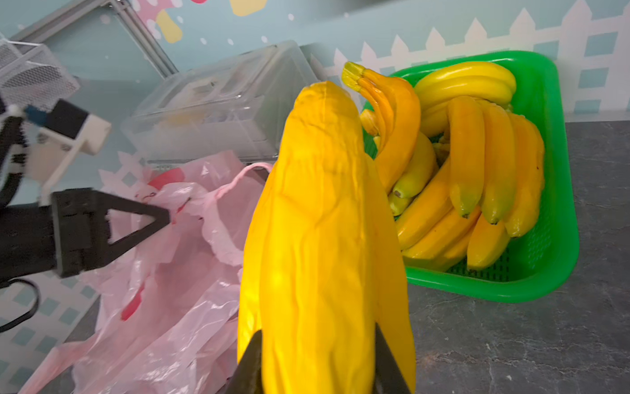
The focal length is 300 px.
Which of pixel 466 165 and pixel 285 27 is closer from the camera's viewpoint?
pixel 466 165

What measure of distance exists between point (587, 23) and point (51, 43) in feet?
3.158

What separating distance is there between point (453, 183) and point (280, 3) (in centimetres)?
45.9

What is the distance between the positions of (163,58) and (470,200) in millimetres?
825

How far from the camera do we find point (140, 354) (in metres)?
0.314

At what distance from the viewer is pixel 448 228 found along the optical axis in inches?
14.19

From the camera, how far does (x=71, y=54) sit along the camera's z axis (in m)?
0.644

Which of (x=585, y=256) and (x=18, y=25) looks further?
(x=18, y=25)

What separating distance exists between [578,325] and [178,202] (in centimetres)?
44.6

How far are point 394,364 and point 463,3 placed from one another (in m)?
0.526

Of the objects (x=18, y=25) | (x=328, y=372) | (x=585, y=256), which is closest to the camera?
(x=328, y=372)

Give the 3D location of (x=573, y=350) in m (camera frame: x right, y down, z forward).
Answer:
(0.259, 0.143, 0.311)

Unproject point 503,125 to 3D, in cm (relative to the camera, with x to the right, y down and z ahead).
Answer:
(21.7, -7.7, 34.5)

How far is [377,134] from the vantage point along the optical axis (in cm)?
49.0

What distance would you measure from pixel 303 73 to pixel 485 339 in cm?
47.3

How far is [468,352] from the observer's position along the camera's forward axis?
1.128 feet

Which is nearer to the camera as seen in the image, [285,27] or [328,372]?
[328,372]

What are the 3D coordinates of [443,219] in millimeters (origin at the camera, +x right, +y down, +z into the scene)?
(154, 24, 363)

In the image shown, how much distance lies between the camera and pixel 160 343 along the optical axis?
1.066 ft

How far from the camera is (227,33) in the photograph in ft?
2.171

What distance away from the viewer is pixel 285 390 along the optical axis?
0.207 feet

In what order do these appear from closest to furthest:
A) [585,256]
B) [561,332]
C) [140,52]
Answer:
[561,332], [585,256], [140,52]

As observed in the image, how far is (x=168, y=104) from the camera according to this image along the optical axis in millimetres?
602
